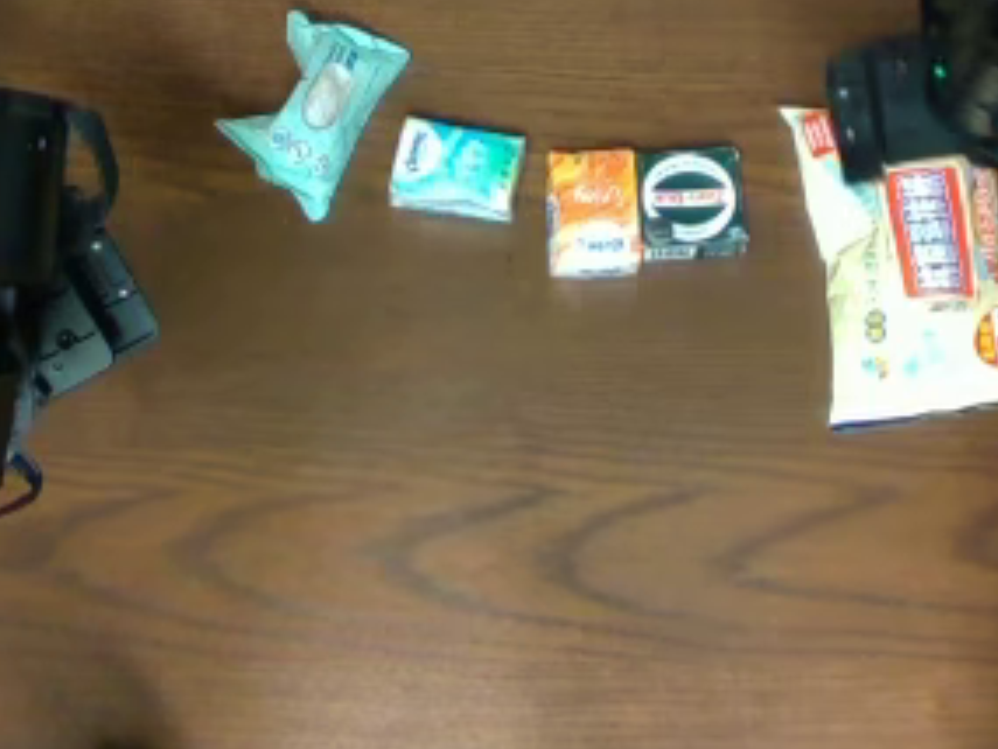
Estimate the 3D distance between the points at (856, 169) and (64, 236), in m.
0.396
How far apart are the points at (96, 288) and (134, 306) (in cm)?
1.6
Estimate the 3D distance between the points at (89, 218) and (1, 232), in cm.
13.5
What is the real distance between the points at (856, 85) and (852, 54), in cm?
1.7
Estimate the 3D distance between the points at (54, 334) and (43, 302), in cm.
1.2
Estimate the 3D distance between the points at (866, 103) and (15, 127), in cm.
46.4
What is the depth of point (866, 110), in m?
0.801
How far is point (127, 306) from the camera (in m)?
0.616
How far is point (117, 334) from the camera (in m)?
0.617
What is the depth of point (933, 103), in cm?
76.7
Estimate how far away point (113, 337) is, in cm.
61.6
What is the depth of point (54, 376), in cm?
59.2
